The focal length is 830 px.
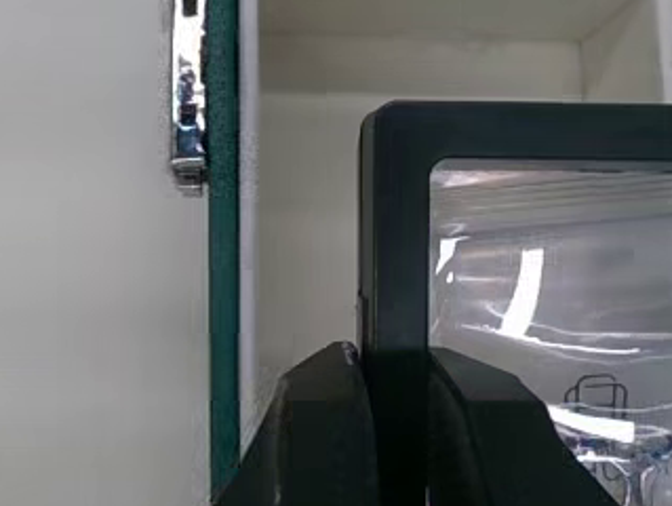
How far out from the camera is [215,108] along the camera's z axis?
0.108m

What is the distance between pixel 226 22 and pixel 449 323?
1.97 inches

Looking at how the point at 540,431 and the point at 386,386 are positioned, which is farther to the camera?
the point at 386,386

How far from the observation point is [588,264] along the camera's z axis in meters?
0.113

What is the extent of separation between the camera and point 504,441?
0.072 meters

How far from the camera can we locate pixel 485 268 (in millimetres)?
111

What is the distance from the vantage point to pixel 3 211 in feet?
0.554

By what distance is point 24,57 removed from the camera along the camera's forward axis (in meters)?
0.174

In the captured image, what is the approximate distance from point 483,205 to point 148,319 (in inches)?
3.30

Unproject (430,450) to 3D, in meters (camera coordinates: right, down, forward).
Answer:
(0.011, 0.022, 0.091)

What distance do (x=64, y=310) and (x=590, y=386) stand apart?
0.349ft

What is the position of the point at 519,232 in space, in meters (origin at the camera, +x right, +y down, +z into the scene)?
(0.025, -0.002, 0.112)

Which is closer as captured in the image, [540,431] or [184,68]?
[540,431]

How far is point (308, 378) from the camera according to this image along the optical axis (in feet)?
0.291

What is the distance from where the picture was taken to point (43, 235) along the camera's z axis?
0.169 metres

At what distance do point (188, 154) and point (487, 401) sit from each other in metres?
0.054

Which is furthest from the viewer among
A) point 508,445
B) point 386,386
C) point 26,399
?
point 26,399

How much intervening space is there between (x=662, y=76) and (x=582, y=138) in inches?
1.54

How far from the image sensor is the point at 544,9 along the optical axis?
16.3 cm

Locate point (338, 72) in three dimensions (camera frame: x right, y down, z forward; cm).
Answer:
(0.0, -3.7, 17.3)

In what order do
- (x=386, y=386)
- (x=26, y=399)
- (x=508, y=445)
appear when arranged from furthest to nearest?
(x=26, y=399)
(x=386, y=386)
(x=508, y=445)

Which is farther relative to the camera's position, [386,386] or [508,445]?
[386,386]
